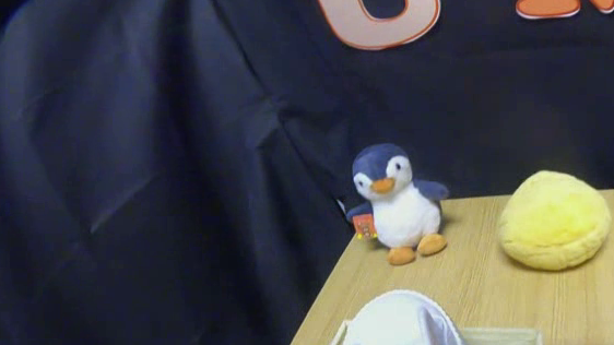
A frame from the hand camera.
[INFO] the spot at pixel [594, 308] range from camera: 30.7 cm
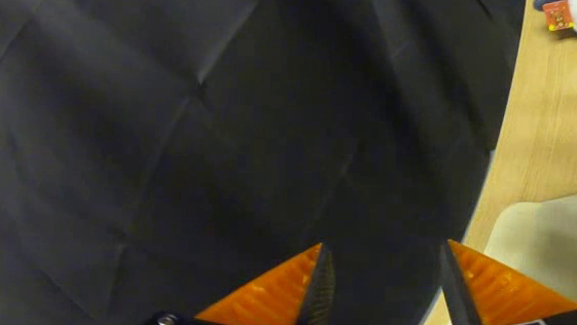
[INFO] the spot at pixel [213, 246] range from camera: 66.6 cm
